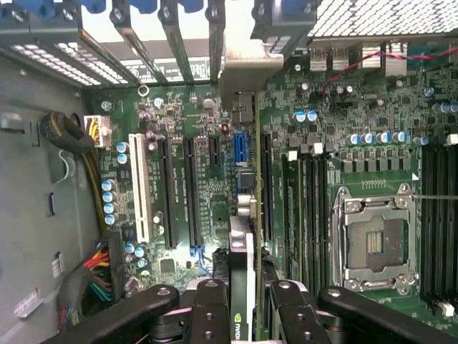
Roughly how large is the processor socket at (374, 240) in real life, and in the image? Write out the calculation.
Actual span ≈ 8.4 cm
Edges: (374, 197), (374, 289)
Span in pixels = 289 − 197 = 92 px
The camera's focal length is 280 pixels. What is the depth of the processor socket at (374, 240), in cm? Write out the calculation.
Distance = focal length × actual span / span in pixels = 280 × 8.4 / 92 = 25.6 cm
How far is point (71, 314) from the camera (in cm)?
17.0
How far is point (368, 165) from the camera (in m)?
0.237
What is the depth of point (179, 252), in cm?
24.1
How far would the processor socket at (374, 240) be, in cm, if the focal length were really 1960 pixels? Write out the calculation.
Distance = focal length × actual span / span in pixels = 1960 × 8.4 / 92 = 179.0 cm
